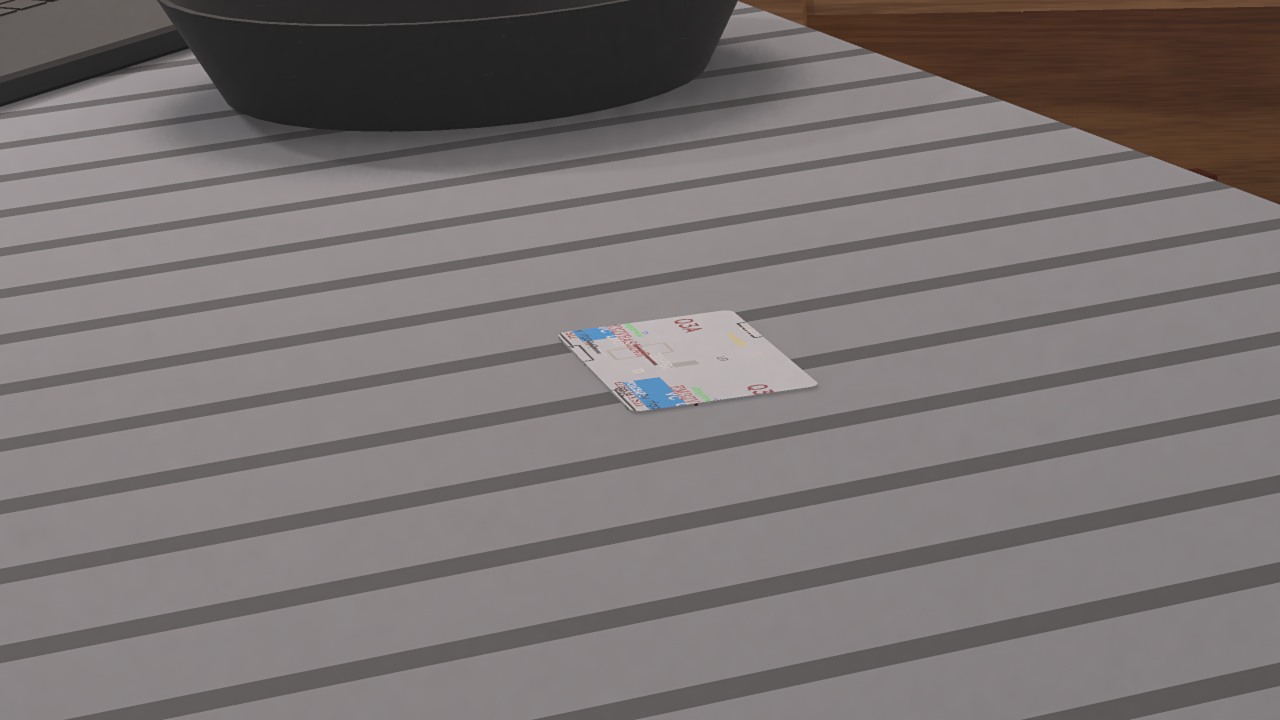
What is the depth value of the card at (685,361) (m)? 1.026 m
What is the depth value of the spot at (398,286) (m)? 1.128 m
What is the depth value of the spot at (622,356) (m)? 1.035 m
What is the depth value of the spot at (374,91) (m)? 1.328 m
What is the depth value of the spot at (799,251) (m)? 1.138 m
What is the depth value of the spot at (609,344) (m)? 1.048 m
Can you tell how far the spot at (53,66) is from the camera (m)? 1.449 m
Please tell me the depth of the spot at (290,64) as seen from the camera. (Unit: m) 1.333 m
